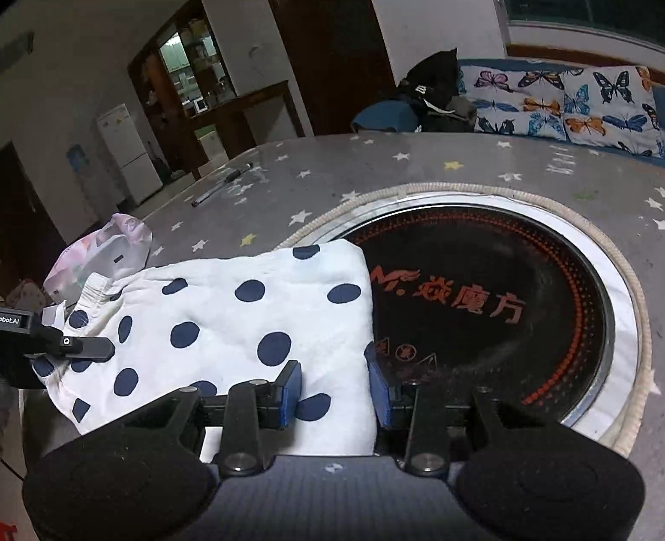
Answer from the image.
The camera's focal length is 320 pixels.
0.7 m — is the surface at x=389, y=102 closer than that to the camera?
No
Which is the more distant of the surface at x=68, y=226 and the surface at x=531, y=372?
surface at x=68, y=226
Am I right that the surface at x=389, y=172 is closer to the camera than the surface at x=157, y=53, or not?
Yes
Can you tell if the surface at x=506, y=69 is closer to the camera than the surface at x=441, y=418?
No
